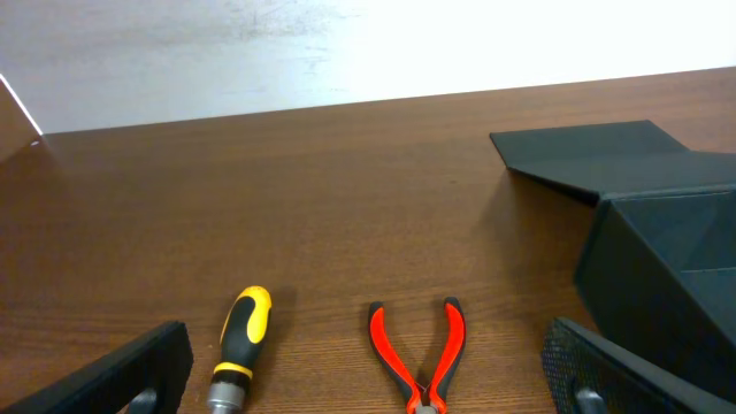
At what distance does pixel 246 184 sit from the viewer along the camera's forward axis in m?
0.443

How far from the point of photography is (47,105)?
593 millimetres

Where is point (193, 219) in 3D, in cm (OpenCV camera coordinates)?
(-18.8, 1.2, 39.8)

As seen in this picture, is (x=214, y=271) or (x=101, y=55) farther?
(x=101, y=55)

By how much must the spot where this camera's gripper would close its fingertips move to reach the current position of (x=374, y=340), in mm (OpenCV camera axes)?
(5, 57, 159)

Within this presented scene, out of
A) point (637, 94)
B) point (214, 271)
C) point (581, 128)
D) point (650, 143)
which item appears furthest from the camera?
point (637, 94)

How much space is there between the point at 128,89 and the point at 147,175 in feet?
0.649

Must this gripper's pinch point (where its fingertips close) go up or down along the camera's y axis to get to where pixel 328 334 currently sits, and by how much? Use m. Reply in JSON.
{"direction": "down", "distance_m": 0.059}

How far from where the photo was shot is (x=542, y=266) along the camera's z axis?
30.8 cm

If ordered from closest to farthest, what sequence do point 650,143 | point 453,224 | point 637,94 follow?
point 453,224 < point 650,143 < point 637,94

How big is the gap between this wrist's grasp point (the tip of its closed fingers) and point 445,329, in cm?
19.1

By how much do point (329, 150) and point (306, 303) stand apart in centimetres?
24.6

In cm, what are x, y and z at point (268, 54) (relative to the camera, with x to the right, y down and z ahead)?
(-15.0, -22.9, 55.6)

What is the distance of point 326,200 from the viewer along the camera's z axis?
1.327 feet

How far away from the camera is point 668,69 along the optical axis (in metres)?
0.585

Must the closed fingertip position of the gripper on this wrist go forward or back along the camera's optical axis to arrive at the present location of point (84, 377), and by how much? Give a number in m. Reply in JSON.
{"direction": "back", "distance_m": 0.031}

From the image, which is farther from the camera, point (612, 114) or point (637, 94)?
point (637, 94)

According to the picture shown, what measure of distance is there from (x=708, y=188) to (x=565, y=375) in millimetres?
245

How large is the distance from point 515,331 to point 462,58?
0.441 metres

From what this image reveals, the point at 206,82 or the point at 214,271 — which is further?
the point at 206,82

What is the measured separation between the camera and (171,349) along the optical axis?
87 millimetres

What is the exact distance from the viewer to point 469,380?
0.240 metres

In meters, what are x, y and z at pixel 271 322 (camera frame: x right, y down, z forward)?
(-0.075, 0.088, 0.286)

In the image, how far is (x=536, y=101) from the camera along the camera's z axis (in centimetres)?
55.5

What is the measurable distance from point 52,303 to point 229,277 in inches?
6.07

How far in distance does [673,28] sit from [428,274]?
1.849ft

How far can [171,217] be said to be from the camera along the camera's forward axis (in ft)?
1.325
